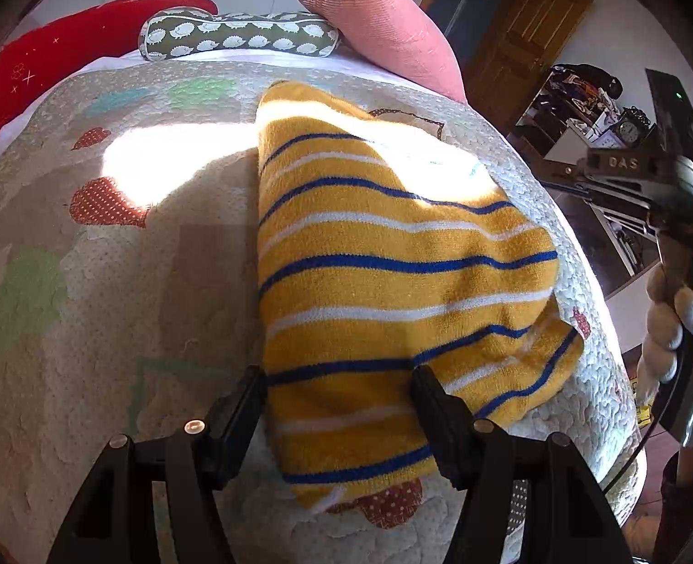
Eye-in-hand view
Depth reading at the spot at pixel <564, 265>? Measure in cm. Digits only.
28.2
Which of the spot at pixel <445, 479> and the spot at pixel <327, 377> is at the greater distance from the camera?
spot at pixel <445, 479>
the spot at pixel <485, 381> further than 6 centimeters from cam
yes
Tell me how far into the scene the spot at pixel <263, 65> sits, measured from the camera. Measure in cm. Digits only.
33.8
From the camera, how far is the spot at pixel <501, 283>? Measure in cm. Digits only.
13.2
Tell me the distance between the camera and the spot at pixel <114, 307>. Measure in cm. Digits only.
11.6
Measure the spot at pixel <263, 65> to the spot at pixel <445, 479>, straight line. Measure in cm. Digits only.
54.0
